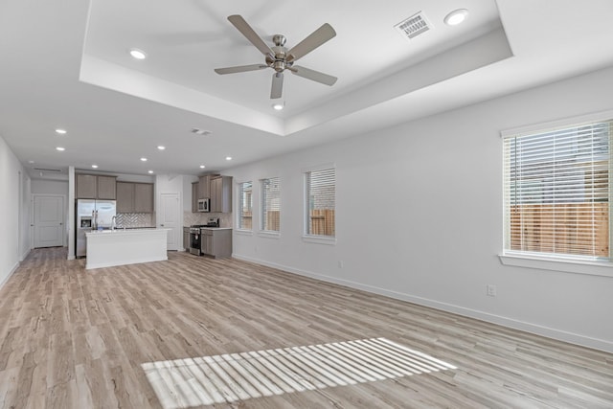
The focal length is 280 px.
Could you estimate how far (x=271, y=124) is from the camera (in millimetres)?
4672

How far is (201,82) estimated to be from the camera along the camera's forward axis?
3.49 metres

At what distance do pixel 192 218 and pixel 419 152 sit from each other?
829 cm

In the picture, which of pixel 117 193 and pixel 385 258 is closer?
pixel 385 258

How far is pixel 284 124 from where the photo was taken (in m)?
4.85

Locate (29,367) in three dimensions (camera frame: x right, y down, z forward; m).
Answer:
(-2.34, 1.37, 2.34)

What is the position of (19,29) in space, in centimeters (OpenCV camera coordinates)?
(-211, -129, 204)

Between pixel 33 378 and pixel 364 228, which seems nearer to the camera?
pixel 33 378

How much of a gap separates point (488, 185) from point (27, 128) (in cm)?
680

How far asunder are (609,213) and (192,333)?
437cm

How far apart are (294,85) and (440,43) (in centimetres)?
169

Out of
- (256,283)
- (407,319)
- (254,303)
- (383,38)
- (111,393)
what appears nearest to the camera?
(111,393)

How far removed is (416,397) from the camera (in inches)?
78.3

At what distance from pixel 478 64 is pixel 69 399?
4.28 meters

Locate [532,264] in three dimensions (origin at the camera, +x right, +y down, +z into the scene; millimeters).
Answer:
(2463, 659, 3027)

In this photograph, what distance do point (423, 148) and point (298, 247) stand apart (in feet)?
10.6

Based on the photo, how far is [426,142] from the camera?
154 inches

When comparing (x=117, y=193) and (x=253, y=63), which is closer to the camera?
(x=253, y=63)

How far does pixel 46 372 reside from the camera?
2.28 m

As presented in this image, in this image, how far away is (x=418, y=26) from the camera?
2.43m

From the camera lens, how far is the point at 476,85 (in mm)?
2963

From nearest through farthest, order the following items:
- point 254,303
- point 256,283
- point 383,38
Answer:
point 383,38, point 254,303, point 256,283

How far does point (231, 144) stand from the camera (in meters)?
5.40
